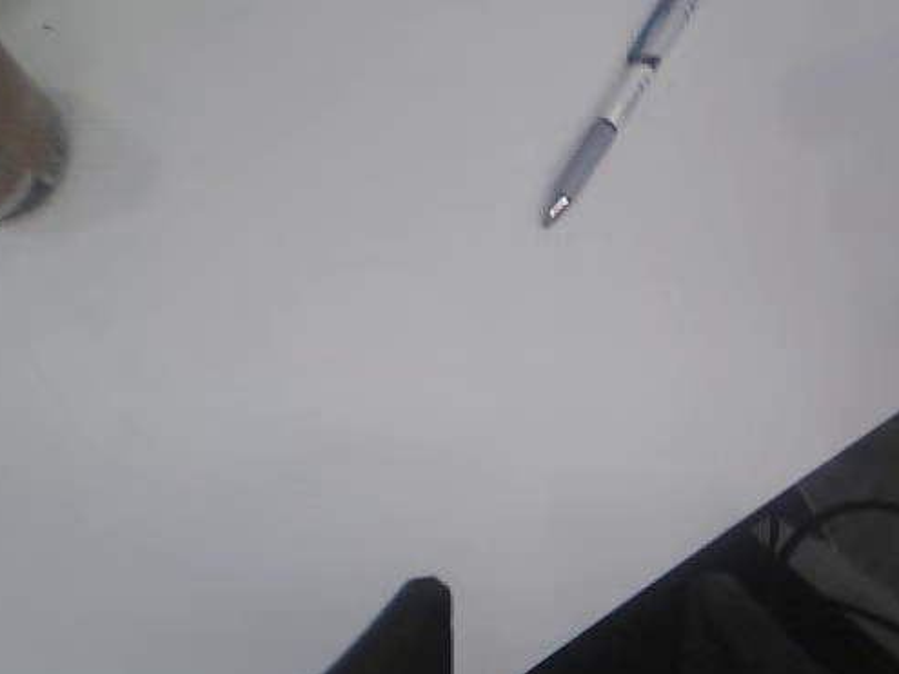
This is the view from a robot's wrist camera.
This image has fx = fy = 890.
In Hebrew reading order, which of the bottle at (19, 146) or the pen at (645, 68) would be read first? the pen
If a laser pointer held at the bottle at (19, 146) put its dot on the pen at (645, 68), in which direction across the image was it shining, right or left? right
